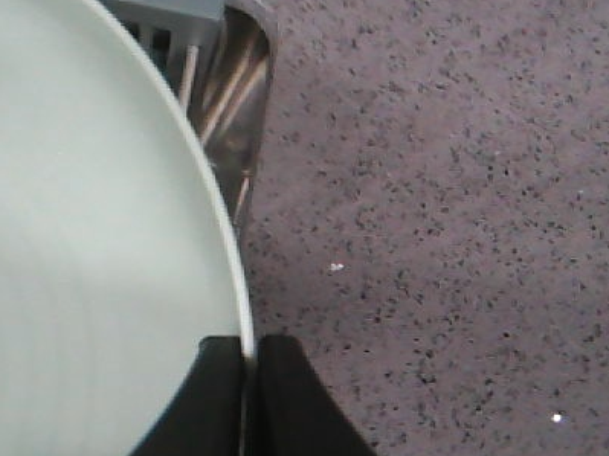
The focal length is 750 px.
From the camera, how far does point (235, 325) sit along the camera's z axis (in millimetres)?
139

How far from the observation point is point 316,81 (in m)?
0.259

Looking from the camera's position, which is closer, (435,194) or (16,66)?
(16,66)

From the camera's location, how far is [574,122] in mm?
272

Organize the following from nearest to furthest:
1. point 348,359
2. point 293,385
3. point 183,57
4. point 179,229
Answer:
point 293,385 < point 179,229 < point 348,359 < point 183,57

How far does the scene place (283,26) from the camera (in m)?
0.260

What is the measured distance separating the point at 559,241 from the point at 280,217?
94mm

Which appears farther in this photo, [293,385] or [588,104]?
[588,104]

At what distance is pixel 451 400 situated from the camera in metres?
0.241

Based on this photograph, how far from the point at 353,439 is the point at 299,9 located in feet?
0.665

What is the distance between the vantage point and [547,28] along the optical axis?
10.97 inches

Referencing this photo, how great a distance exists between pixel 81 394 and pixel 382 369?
111 millimetres

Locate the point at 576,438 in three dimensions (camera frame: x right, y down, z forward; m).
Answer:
(0.086, 0.067, 0.251)

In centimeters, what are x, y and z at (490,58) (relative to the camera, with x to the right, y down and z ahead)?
(6.5, -6.0, 27.2)

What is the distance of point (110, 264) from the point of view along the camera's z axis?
6.06 inches

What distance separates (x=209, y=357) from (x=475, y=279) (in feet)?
0.527

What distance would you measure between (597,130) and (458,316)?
8.5 cm

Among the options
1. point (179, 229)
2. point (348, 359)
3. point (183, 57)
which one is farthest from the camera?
point (183, 57)

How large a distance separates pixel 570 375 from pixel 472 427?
38 mm

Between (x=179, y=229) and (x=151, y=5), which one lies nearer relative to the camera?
(x=179, y=229)

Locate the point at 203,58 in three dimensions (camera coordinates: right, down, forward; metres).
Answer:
(-0.036, -0.060, 0.266)

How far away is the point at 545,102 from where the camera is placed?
0.271 metres

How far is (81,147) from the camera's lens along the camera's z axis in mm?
155
